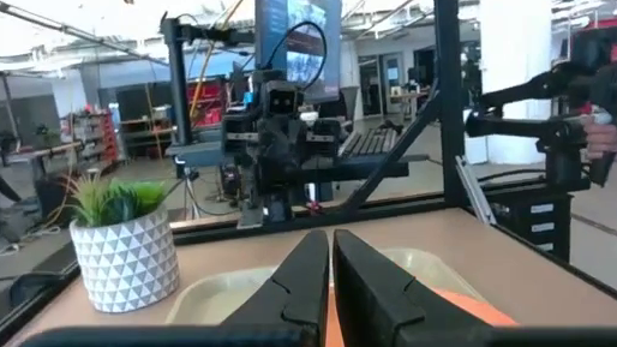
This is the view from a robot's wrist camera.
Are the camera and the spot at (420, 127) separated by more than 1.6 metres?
No.
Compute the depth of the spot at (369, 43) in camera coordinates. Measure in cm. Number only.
508.6
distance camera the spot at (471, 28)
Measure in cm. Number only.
453.6
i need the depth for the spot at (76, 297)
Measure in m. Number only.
0.633
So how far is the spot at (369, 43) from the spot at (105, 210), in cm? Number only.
496.7
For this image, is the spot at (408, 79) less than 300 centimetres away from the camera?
No.
